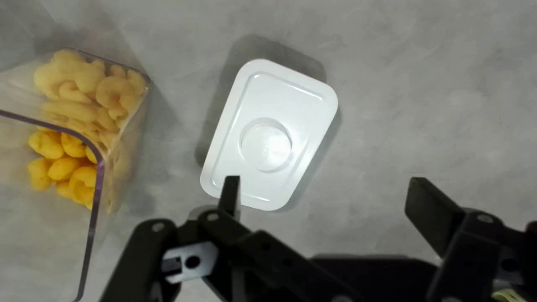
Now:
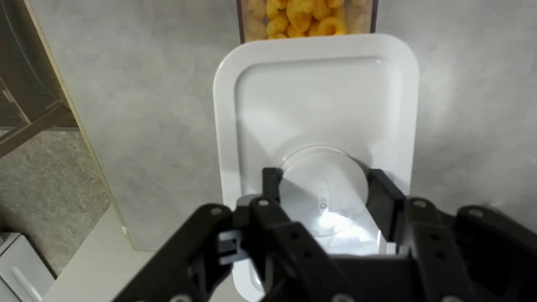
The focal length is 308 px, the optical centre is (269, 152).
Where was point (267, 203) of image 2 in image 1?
on the gripper
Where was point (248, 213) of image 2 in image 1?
on the gripper
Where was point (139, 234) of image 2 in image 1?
out of view
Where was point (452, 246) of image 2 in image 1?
on the gripper
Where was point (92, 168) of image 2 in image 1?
out of view
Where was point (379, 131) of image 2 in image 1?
out of view
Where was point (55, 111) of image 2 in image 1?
out of view
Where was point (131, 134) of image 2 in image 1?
out of view
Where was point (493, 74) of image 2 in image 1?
[278, 210]
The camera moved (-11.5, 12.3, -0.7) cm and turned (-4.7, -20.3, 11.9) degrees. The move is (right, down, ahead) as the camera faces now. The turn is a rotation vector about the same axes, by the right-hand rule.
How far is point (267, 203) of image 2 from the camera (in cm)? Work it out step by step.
Same point in image 1: it moves with the camera, so can't triangulate
Estimated depth ≈ 12.3 cm
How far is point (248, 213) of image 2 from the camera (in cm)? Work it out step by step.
Same point in image 1: it moves with the camera, so can't triangulate
Estimated depth ≈ 12.2 cm
